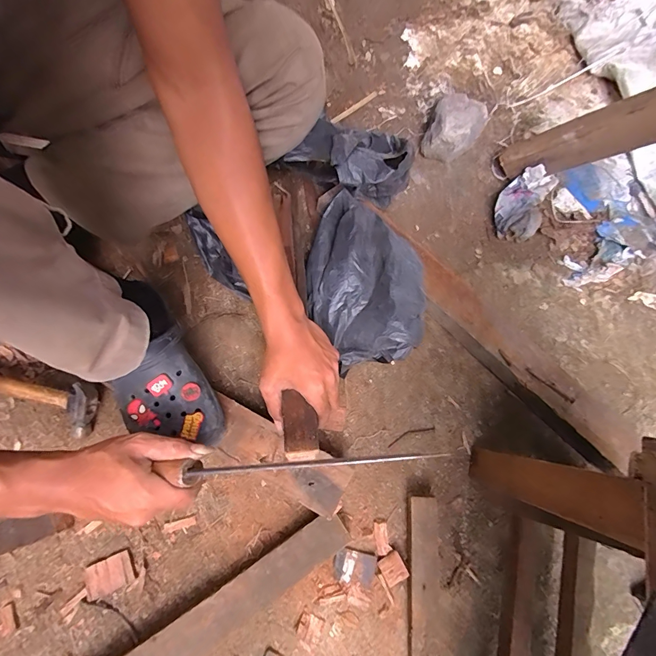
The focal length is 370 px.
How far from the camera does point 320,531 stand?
0.46 metres

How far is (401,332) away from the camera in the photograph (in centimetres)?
46.3

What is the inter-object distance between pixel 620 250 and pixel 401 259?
0.38 meters

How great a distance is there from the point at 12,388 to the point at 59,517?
18.4 centimetres

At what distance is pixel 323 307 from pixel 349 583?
13.95 inches

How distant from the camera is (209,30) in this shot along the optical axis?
0.891ft

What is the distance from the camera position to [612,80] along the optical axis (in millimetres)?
702

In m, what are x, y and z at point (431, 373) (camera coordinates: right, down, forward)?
(0.153, 0.067, 0.550)

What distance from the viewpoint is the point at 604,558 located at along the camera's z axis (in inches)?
19.34

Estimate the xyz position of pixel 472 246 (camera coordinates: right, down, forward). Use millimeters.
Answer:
(239, -134, 616)

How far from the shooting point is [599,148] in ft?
1.66

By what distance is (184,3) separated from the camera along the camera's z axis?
248 mm

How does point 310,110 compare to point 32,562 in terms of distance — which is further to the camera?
point 32,562

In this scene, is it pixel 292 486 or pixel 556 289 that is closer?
pixel 292 486

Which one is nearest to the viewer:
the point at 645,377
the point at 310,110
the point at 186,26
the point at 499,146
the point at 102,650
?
the point at 186,26

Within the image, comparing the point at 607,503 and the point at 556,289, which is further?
the point at 556,289

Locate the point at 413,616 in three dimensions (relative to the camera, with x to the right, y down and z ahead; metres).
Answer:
(0.102, 0.345, 0.445)

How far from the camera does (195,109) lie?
309mm

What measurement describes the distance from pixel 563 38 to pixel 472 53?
0.19 meters

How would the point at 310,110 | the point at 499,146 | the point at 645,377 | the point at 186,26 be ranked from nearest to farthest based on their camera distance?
the point at 186,26 < the point at 310,110 < the point at 645,377 < the point at 499,146

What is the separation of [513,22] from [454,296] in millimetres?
654

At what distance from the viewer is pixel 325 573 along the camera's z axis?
1.552 ft

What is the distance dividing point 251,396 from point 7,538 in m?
0.33
